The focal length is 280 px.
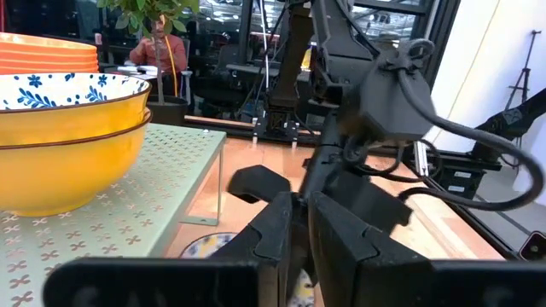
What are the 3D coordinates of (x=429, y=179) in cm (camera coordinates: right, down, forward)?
(37.0, 5.5, 66.0)

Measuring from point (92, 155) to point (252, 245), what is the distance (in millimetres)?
122

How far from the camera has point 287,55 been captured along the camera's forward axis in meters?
0.606

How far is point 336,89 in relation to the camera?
0.853 feet

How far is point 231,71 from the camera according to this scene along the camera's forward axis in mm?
1370

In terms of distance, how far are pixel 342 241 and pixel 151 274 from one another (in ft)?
0.152

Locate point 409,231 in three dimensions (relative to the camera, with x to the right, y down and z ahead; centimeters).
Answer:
(21.8, 12.3, 44.8)

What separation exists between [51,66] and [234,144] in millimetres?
488

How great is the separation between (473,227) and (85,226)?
0.602 meters

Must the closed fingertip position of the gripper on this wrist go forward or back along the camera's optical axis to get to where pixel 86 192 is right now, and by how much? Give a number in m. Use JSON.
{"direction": "forward", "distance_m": 0.046}

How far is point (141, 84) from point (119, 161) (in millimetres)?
59

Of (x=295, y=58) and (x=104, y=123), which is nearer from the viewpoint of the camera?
(x=104, y=123)

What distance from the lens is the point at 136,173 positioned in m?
0.218

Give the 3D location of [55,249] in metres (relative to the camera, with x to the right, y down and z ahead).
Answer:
(-0.110, 0.046, 0.136)

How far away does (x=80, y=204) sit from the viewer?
16.4 centimetres

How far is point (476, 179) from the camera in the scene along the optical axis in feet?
2.409

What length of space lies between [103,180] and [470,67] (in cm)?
348.9

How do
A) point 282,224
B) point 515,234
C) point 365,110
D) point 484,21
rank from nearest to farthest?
1. point 282,224
2. point 365,110
3. point 515,234
4. point 484,21

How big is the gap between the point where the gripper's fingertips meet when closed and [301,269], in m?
0.156

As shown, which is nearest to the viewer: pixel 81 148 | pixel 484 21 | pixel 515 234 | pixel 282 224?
pixel 282 224

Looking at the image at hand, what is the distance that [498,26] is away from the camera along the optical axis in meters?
2.684

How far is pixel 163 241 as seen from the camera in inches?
6.19

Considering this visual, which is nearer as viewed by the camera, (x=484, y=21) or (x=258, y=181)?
(x=258, y=181)

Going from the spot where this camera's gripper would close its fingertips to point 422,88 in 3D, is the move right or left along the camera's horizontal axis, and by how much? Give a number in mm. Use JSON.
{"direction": "right", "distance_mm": 105}

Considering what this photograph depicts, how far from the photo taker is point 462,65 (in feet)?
9.118

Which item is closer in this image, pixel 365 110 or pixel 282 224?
pixel 282 224

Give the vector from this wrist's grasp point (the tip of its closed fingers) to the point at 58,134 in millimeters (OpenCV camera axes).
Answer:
(-113, -30, 20)
